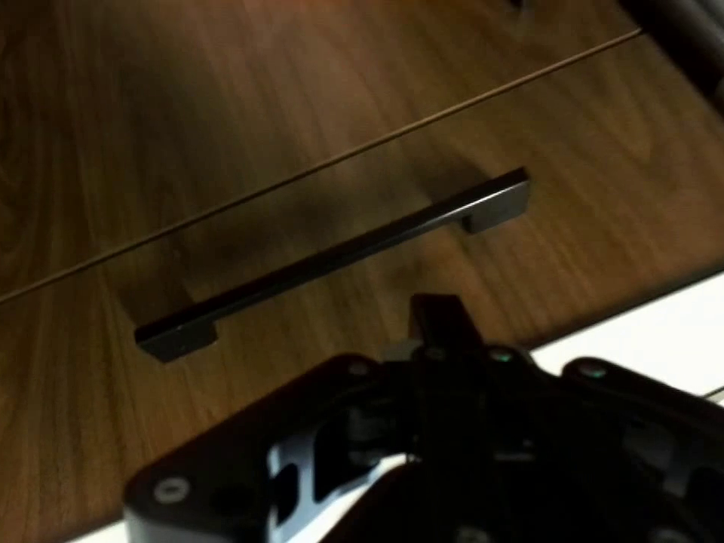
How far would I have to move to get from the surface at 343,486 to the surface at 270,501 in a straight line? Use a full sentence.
The real-world distance between the surface at 343,486 and the surface at 270,501 is approximately 33 millimeters.
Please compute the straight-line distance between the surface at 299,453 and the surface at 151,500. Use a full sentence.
Taking depth into account, the surface at 299,453 and the surface at 151,500 are 29 millimeters apart.
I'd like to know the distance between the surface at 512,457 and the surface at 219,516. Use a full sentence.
The segment joining the surface at 512,457 and the surface at 219,516 has a length of 52 millimeters.
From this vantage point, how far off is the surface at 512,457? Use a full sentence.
From where the picture was taken, the surface at 512,457 is about 102 millimeters away.
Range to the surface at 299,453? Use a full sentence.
From the lens, the surface at 299,453 is about 102 millimeters away.
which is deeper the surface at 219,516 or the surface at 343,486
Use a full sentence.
Of the pair the surface at 219,516 and the surface at 343,486, the one farther out is the surface at 343,486.
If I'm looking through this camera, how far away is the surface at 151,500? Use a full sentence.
In this image, the depth of the surface at 151,500 is roughly 82 millimeters.
